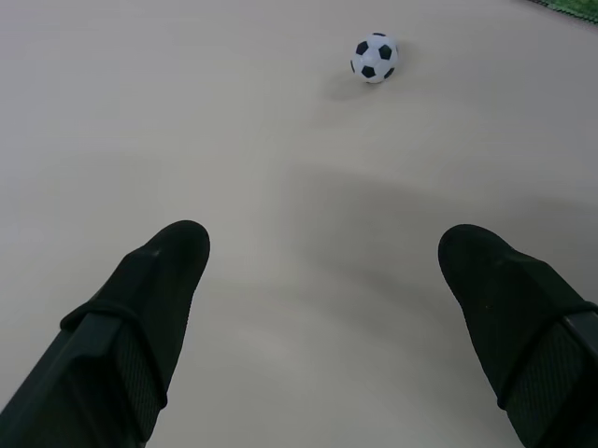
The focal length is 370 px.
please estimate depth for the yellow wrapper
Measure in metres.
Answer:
I can't find the yellow wrapper in this picture.
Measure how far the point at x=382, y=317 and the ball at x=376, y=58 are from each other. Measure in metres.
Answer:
0.146 m
